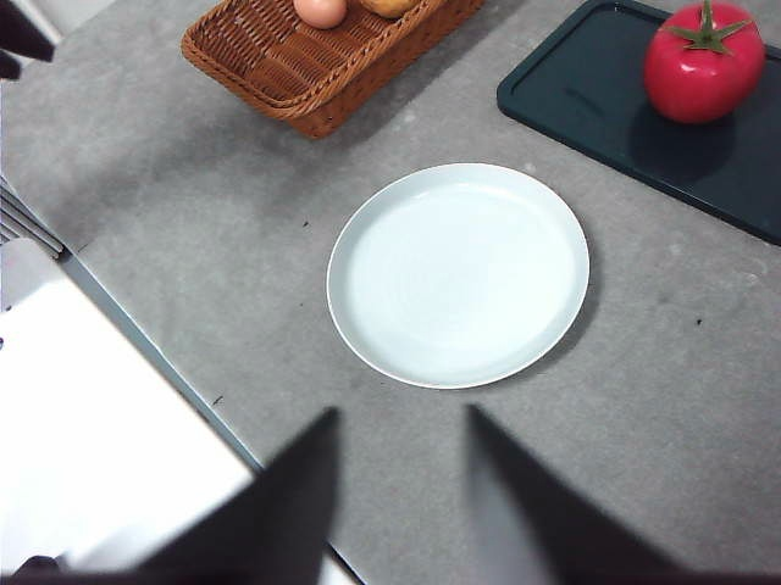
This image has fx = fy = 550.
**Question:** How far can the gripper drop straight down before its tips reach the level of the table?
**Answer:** 9.0 inches

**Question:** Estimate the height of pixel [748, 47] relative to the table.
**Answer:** 2.4 inches

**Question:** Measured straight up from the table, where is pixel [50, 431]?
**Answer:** 0.0 inches

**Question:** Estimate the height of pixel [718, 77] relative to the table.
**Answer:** 2.2 inches

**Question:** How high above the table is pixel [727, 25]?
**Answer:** 2.8 inches

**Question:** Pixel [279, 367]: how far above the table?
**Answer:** 0.0 inches

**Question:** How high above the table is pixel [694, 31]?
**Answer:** 2.7 inches

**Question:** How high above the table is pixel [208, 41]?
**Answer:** 1.9 inches

